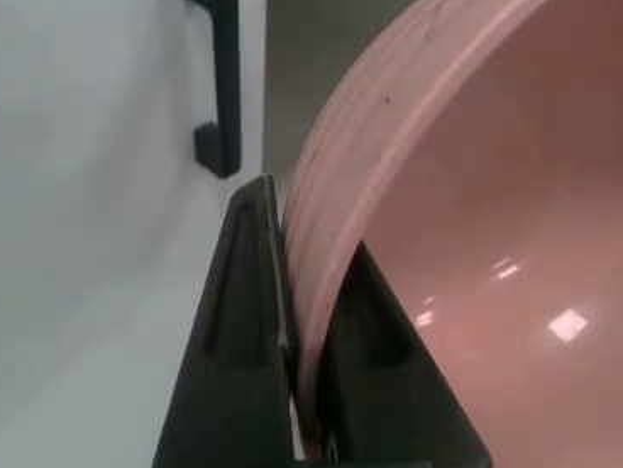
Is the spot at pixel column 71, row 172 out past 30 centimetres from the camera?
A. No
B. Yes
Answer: A. No
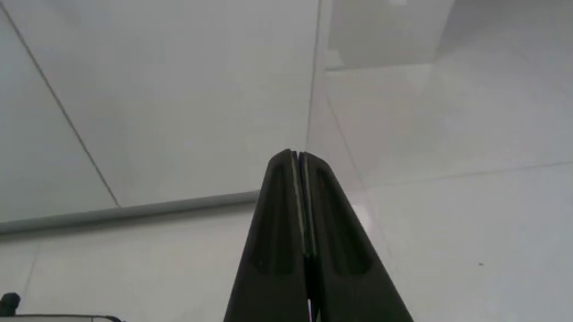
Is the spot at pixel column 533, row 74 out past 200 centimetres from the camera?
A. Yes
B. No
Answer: B. No
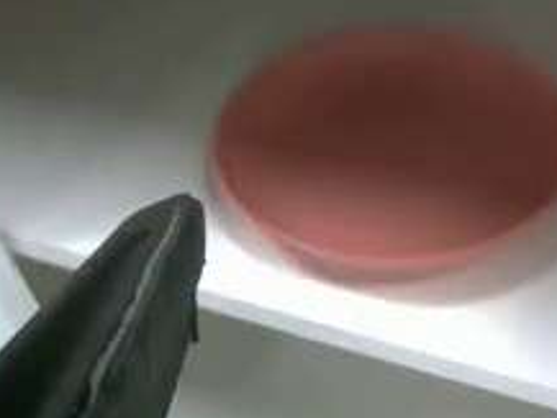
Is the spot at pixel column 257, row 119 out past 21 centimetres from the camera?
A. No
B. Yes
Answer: B. Yes
